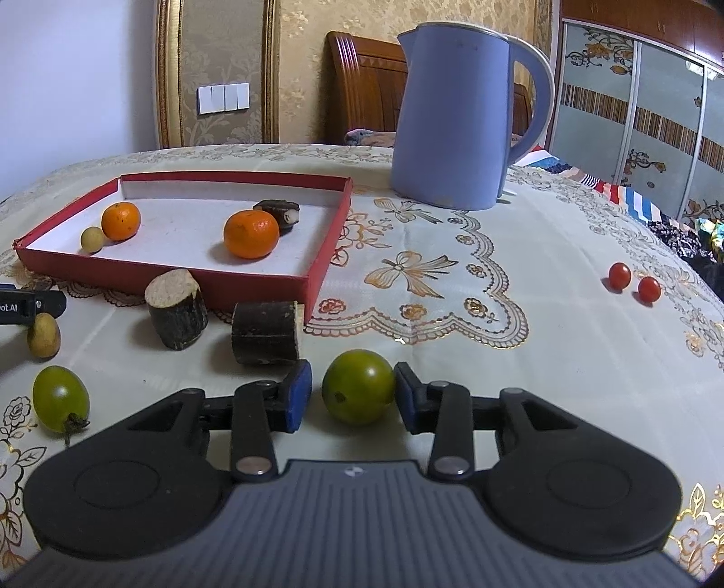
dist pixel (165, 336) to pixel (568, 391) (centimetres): 23.5
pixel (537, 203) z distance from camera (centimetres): 43.7
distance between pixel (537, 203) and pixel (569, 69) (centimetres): 338.2
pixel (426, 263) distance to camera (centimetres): 26.5
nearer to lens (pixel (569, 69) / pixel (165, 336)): pixel (165, 336)
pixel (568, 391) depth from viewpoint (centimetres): 16.0
